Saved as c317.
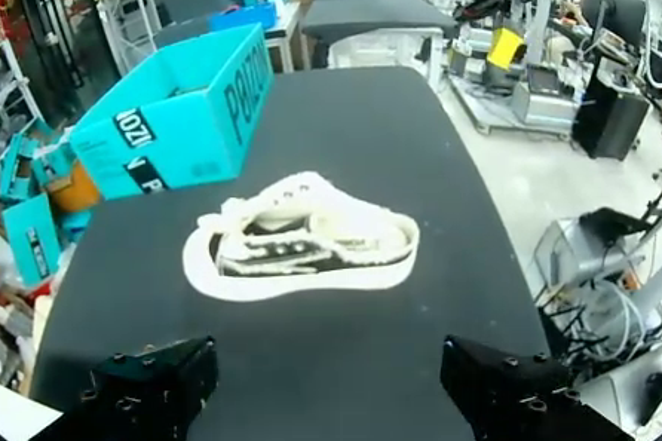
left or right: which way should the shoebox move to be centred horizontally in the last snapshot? right
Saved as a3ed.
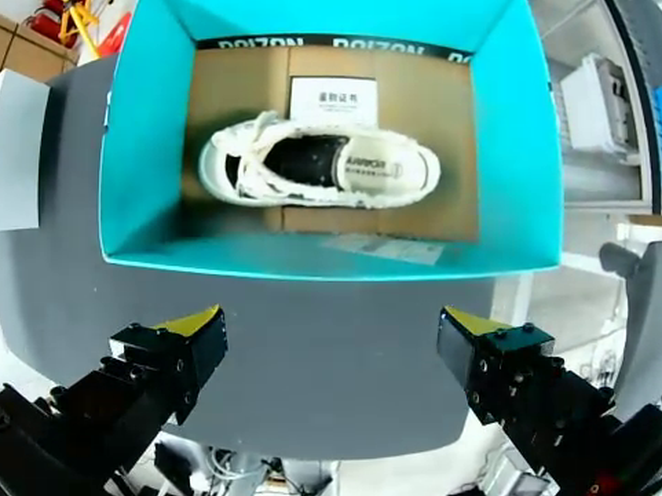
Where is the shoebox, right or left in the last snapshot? left
